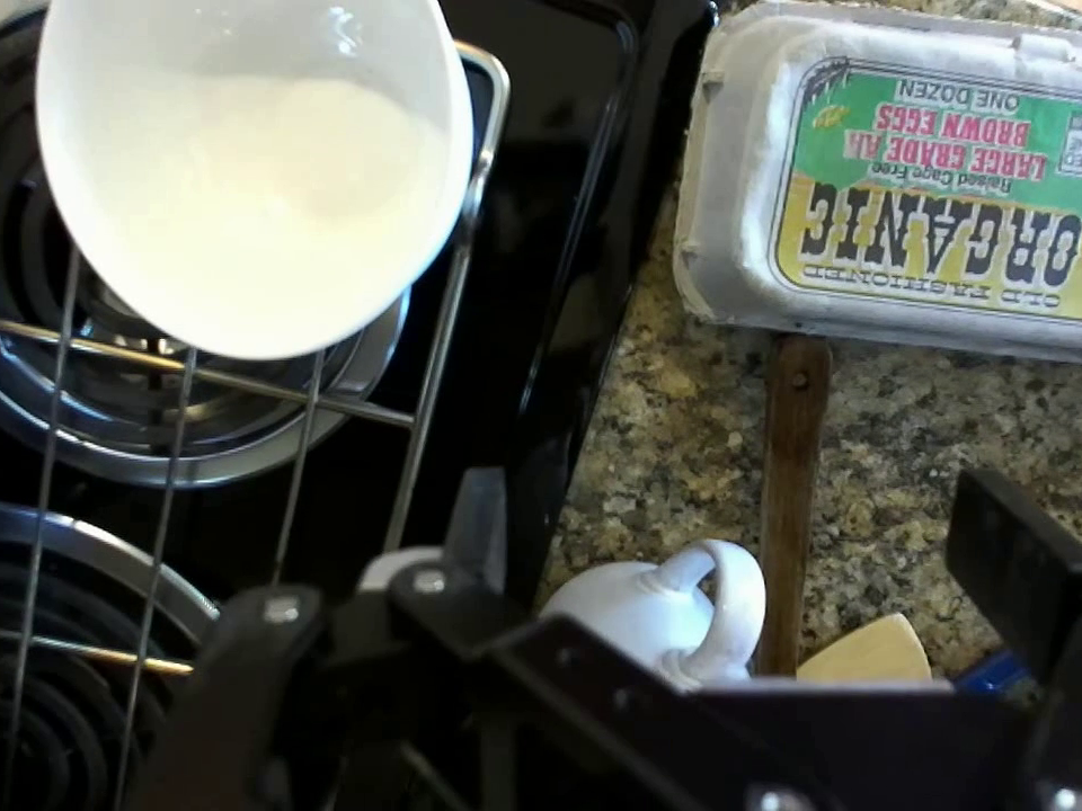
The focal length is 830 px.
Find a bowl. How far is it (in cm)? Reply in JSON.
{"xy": [254, 122], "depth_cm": 26.2}
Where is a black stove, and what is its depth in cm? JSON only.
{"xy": [594, 54], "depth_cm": 29.0}
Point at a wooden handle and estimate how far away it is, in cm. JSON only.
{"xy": [800, 370], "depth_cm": 31.6}
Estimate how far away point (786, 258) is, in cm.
26.2
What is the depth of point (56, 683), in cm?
32.8
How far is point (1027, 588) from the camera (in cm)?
13.2
